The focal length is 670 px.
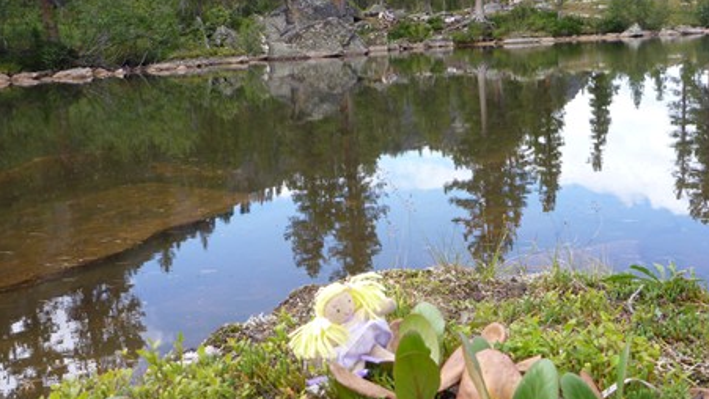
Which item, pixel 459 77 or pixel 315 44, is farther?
pixel 315 44

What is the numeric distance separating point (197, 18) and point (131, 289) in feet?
155

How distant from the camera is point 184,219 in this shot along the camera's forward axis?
24.6 feet

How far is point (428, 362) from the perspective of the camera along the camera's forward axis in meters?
1.86

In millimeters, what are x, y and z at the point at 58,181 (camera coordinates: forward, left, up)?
(9866, 4292, 267)

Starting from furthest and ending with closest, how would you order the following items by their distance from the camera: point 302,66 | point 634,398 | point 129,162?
1. point 302,66
2. point 129,162
3. point 634,398

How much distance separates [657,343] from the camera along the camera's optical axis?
2692 mm

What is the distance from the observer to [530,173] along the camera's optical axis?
8179mm

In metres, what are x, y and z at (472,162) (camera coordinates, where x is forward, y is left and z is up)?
(9.14, -1.61, 0.51)

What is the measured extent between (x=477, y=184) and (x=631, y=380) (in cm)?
579

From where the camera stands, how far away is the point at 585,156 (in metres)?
9.12

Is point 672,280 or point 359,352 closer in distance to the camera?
point 359,352

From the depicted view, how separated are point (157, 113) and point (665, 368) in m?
15.7

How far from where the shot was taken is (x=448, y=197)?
7469mm

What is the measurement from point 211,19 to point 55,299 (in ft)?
156

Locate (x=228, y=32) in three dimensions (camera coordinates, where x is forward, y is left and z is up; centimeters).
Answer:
(4589, 861, 1147)

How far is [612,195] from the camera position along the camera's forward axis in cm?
711

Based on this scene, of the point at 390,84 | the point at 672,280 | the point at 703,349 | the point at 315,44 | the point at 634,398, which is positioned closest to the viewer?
the point at 634,398

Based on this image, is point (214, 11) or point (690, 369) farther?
point (214, 11)

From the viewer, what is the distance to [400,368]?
188 cm

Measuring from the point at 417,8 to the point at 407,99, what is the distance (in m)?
59.6

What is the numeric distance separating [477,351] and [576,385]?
1.28 feet

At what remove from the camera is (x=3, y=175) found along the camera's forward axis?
10.6m
